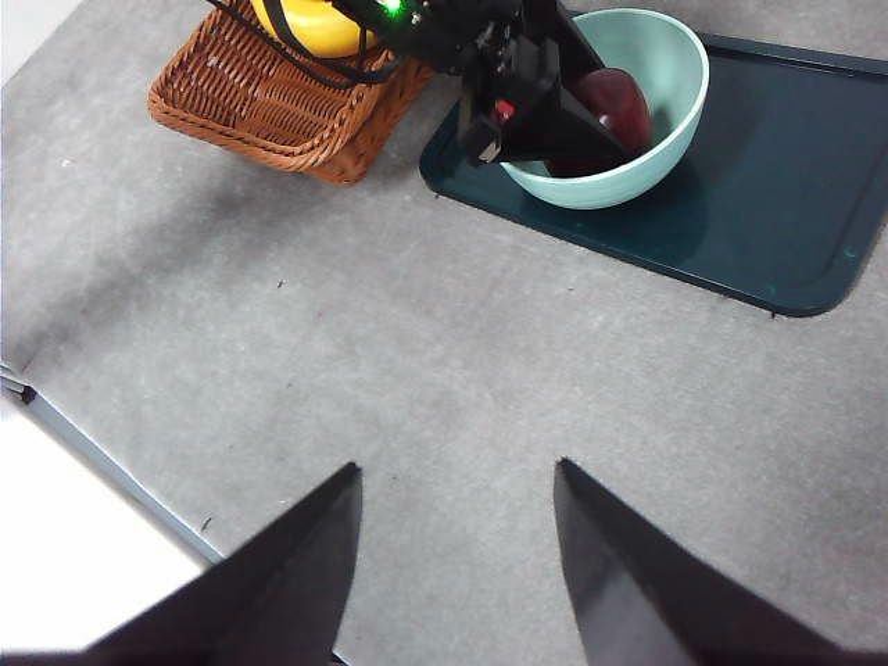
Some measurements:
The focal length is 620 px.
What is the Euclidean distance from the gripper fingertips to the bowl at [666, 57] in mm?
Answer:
307 mm
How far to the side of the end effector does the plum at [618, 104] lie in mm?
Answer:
Right: 83 mm
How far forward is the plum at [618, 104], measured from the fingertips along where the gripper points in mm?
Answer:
237 mm
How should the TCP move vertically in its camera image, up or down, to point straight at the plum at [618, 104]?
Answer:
Up
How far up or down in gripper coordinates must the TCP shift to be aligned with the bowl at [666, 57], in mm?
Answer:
Up: 87 mm
